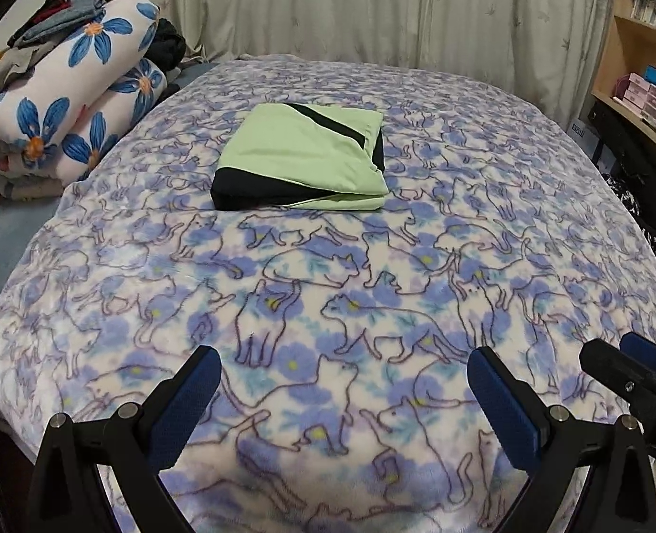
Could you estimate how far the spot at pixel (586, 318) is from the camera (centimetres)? Roughly 31.1 cm.
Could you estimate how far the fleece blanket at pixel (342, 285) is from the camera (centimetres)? Roughly 34.4 cm.
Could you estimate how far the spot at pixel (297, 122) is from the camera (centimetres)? Roughly 53.3 cm.
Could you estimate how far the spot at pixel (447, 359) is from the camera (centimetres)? Roughly 27.8 cm.
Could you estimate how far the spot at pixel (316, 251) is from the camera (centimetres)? Roughly 37.7 cm.
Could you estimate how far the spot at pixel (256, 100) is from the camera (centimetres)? Roughly 70.6 cm.
